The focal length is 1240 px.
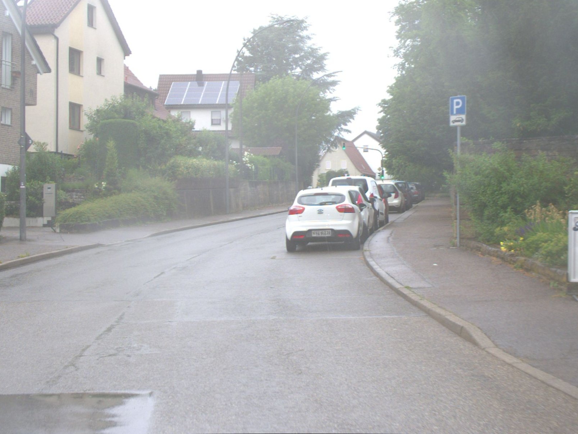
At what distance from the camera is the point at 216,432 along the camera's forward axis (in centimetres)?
794

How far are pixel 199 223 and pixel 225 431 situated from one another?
1519 inches

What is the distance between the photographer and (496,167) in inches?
927

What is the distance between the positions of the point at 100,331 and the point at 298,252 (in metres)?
14.0

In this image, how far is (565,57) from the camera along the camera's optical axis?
27.7 m

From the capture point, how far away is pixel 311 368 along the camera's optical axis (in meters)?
10.8

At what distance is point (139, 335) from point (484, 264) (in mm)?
8824

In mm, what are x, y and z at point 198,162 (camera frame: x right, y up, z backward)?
(-4207, 2508, -57852)

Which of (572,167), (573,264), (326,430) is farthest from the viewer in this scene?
(572,167)

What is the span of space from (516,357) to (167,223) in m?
35.0

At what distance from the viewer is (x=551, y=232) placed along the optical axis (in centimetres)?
1995

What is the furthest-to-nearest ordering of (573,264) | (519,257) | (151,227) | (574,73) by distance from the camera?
(151,227), (574,73), (519,257), (573,264)

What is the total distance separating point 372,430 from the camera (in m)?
7.88

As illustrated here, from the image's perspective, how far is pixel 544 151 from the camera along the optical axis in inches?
996

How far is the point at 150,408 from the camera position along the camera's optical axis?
880cm

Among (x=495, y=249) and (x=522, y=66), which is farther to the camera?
(x=522, y=66)

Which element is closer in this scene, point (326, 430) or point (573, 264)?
point (326, 430)

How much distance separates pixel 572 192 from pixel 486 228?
1.79m

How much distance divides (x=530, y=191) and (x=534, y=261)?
416 centimetres

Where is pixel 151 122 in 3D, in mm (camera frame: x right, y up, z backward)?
(-6772, 4629, -60775)

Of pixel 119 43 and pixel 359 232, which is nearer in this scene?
pixel 359 232

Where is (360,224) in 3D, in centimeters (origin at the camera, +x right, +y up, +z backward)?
(166, -17, -2853)

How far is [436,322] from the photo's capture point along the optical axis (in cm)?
1386
